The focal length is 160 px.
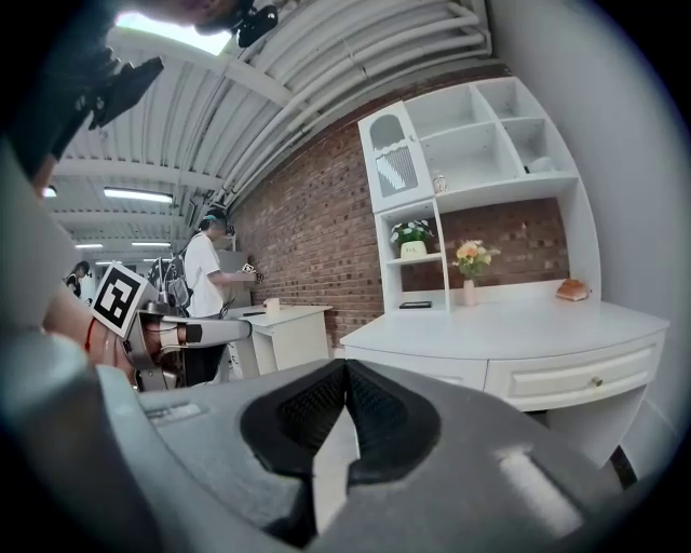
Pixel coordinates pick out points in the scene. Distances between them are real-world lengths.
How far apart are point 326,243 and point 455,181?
3.397 ft

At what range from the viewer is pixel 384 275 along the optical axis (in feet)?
2.51

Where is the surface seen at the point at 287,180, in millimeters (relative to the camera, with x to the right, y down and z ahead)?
(-690, -1128, 1688)

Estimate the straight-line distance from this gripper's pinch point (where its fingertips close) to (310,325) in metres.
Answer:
1.08

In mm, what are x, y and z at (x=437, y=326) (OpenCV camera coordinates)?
(304, 166, 490)

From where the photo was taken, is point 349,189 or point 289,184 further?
point 289,184

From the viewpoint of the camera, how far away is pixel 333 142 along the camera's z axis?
130.9 cm

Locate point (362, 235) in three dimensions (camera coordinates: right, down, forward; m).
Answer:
(0.115, -0.303, 1.178)

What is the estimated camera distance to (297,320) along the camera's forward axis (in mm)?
1031

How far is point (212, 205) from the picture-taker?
2.37 metres

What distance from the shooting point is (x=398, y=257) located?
89.5cm

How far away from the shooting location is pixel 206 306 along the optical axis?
85.3cm

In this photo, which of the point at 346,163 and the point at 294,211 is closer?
the point at 346,163

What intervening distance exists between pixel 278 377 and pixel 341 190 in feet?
4.66

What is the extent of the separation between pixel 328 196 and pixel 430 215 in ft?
3.00

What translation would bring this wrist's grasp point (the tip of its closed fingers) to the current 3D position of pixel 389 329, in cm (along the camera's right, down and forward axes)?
(15.5, 13.1, 43.3)

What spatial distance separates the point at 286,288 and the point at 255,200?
155.7 cm

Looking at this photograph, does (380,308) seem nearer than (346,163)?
Yes

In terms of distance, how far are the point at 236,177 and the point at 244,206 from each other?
539 mm

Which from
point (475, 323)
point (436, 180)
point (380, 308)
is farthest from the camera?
point (380, 308)

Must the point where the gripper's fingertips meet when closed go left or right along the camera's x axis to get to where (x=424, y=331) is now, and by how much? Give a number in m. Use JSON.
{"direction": "right", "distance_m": 0.255}

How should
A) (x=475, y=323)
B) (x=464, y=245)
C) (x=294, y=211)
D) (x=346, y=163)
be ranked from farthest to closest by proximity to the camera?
(x=294, y=211)
(x=346, y=163)
(x=464, y=245)
(x=475, y=323)

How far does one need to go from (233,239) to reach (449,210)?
3051 millimetres

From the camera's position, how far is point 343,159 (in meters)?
1.24

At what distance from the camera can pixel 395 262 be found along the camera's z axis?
75.0 cm

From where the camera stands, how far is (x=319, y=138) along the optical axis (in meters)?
1.41

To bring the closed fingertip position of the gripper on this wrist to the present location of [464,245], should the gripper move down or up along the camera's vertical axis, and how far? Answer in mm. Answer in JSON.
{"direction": "up", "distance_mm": 189}
